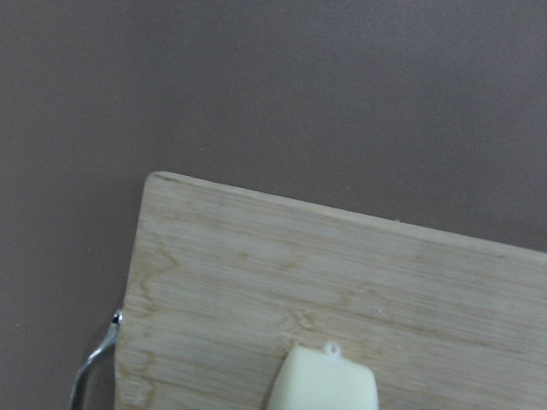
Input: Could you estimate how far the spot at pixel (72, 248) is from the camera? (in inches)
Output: Measured from the camera, the spot at pixel (72, 248) is 7.7 inches away.
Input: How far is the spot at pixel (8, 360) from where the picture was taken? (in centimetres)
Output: The spot at pixel (8, 360) is at a depth of 19.9 centimetres.
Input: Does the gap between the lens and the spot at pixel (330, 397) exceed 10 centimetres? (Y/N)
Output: Y
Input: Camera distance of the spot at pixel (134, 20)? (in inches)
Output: The spot at pixel (134, 20) lies at roughly 7.1 inches from the camera.
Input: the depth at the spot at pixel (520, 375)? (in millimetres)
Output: The spot at pixel (520, 375) lies at roughly 149 millimetres from the camera.
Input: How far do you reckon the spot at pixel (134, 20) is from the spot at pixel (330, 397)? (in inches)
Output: distance from the spot at pixel (134, 20) to the spot at pixel (330, 397) is roughly 7.0 inches
